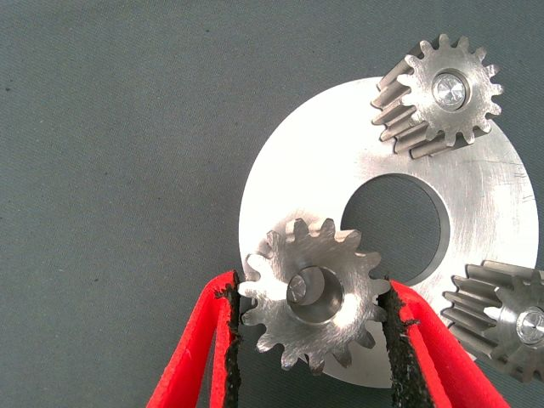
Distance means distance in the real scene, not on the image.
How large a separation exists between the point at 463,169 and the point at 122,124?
0.155 m

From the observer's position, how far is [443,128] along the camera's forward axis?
0.123 meters

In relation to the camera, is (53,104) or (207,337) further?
(53,104)

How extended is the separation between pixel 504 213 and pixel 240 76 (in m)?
0.138

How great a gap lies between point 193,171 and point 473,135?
114mm

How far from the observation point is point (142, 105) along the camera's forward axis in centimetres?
14.5

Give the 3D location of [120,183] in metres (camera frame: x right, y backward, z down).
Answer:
(-0.068, -0.143, -0.011)

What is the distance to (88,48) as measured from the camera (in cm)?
14.4

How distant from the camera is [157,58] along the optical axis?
146 millimetres

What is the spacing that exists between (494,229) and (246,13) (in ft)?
0.500

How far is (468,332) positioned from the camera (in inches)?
5.40

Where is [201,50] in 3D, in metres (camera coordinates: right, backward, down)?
(-0.034, -0.149, -0.071)

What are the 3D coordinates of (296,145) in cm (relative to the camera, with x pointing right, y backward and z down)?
(0.8, -14.5, -2.7)

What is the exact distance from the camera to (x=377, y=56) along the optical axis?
0.157 metres

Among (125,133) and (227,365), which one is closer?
(227,365)

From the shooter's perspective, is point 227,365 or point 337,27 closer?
point 227,365

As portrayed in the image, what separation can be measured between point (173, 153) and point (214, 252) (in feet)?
0.154

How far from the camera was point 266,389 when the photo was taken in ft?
0.486

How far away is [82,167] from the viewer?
0.142 meters

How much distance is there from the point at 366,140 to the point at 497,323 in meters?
0.088

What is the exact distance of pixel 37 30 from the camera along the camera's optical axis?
5.59 inches
